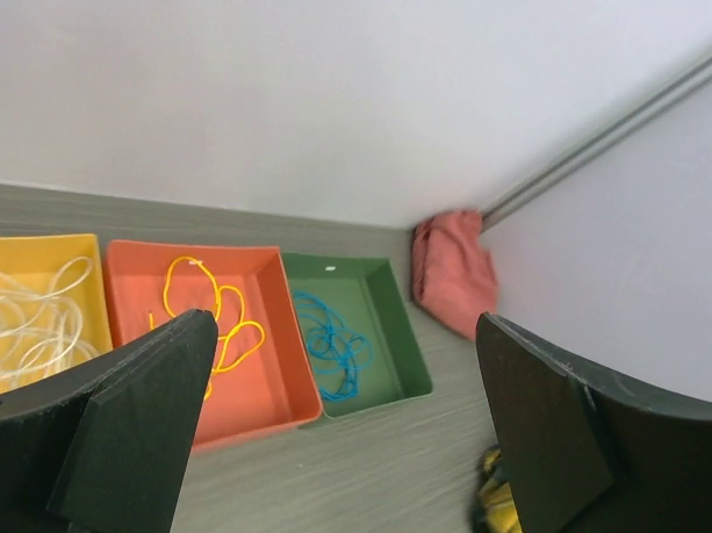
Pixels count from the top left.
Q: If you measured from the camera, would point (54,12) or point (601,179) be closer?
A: point (54,12)
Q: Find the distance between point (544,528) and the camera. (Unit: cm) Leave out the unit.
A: 9.9
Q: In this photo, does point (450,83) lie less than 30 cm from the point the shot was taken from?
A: no
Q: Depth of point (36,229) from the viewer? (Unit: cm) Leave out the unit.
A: 44.0
